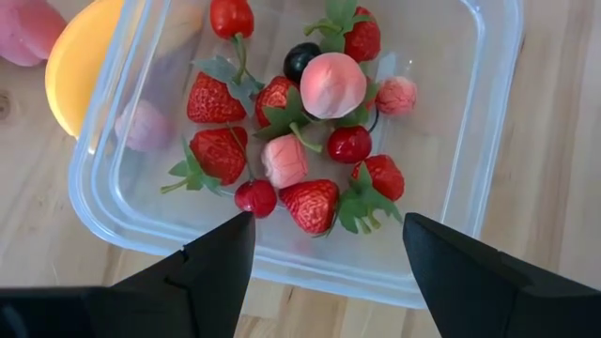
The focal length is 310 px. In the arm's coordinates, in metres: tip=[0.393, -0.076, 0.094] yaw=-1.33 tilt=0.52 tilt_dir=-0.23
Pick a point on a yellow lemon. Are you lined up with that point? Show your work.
Yellow lemon: at (80, 66)
Where the gripper would land: (295, 219)
Error right in the picture ≈ -0.105 m
Error up in the picture ≈ 0.073 m
Picture right, in the arm's axes = (cos(yaw), sin(yaw)) = (cos(-1.33), sin(-1.33)) = (0.238, -0.971)
Picture up, in the arm's axes = (-sin(yaw), cos(yaw)) = (0.971, 0.238)
Move = error right × picture right + error up × picture up = -0.105 × (0.238, -0.971) + 0.073 × (0.971, 0.238) = (0.046, 0.119) m
Target = tip + move = (0.393, -0.076) + (0.046, 0.119) = (0.439, 0.043) m
Length of the move = √(0.046² + 0.119²) = 0.128 m
Lined up (within 0.02 m)? 0.128 ≥ 0.02, so no
